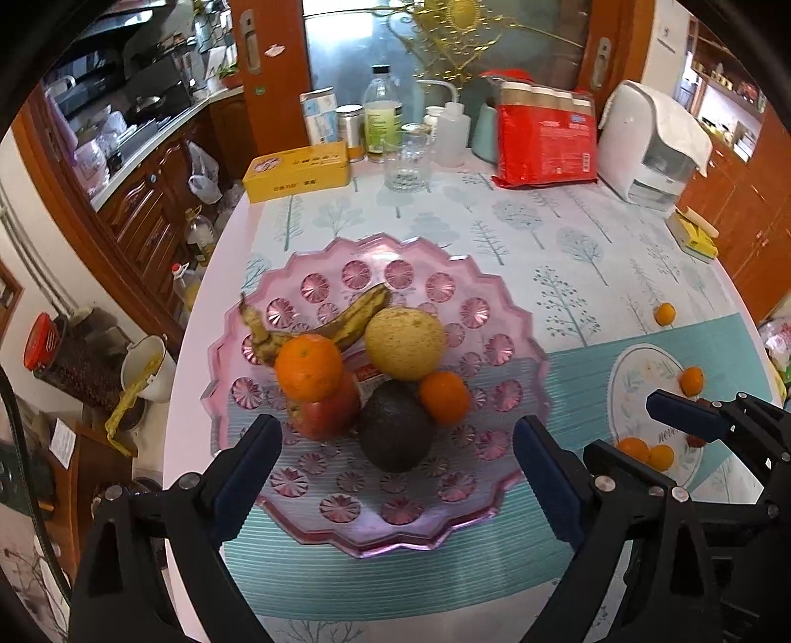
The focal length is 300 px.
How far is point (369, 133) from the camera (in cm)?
46.4
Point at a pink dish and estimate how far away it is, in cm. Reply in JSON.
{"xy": [317, 500], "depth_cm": 19.1}
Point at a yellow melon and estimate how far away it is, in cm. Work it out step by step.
Position in the image: (406, 343)
Endpoints: (367, 326), (441, 359)
Size in pixels = sqrt((441 - 367)**2 + (359 - 326)**2) = 81 px
Real size ~ 6.5 cm
Depth = focal length * real size / size in pixels = 300 * 6.5 / 81 = 24.1 cm
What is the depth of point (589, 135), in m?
0.43
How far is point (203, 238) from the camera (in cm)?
128.8
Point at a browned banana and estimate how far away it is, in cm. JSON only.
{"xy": [341, 317], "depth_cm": 27.4}
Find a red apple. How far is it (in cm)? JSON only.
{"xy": [327, 416], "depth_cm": 21.0}
